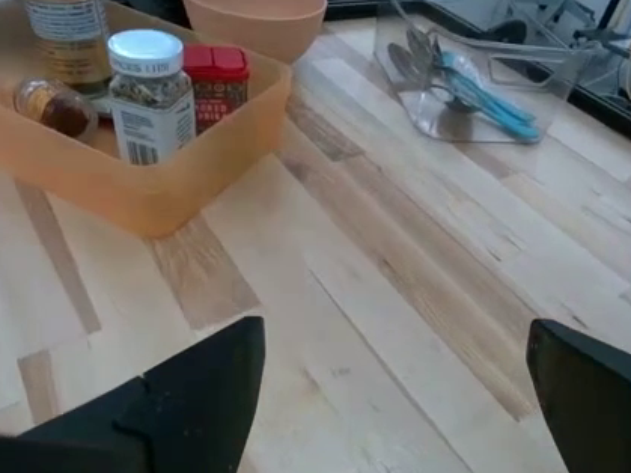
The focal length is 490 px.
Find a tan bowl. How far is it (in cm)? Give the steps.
Position in the image: (226, 15)
Opposite edges: (190, 21), (321, 21)
Size in the image = 321 - 190 = 131 px
Actual size ≈ 12.8 cm
Distance = focal length * actual size / size in the image = 490 * 12.8 / 131 = 47.9 cm
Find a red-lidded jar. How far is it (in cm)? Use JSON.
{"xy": [217, 64], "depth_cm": 35.9}
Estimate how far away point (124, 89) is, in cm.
31.4
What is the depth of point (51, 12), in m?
0.392
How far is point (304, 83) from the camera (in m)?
0.544
